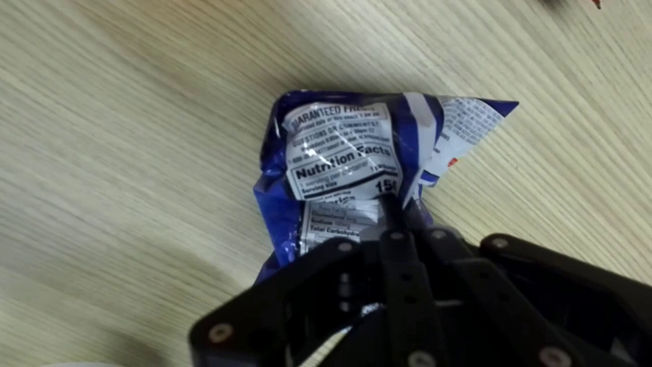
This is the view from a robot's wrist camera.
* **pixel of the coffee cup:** not in frame
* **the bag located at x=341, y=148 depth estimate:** 15.2 cm
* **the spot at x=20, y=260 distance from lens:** 20.8 cm
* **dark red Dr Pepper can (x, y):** dark red Dr Pepper can not visible
